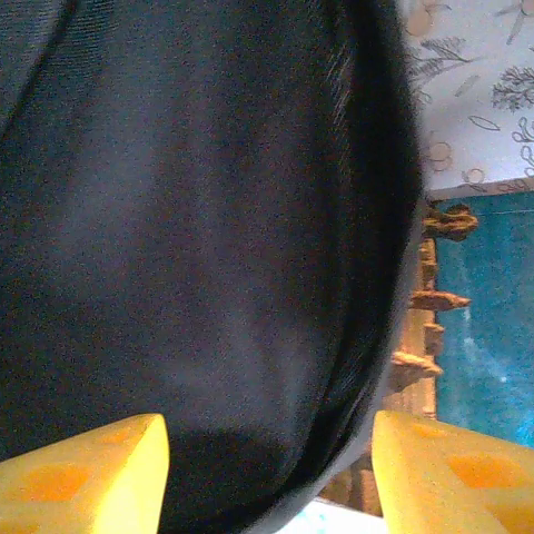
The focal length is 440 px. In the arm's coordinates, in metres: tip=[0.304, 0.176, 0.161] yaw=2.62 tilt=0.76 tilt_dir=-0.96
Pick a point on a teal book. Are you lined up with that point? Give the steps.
Teal book: at (528, 323)
Going straight down, the gripper lands at: (464, 308)
Offset right in the image ≈ 0.026 m
Offset up in the image ≈ -0.003 m
Image right, in the arm's axes = (cos(yaw), sin(yaw)) = (cos(2.62), sin(2.62)) = (-0.867, 0.498)
Image up, in the arm's axes = (-sin(yaw), cos(yaw)) = (-0.498, -0.867)
Move = offset right × image right + offset up × image up = 0.026 × (-0.867, 0.498) + (-0.003) × (-0.498, -0.867) = (-0.021, 0.016) m
Goal = tip + move = (0.304, 0.176) + (-0.021, 0.016) = (0.283, 0.192) m
Length of the move = √((-0.021)² + 0.016²) = 0.026 m
Lined up (within 0.02 m)? 0.026 ≥ 0.02, so no
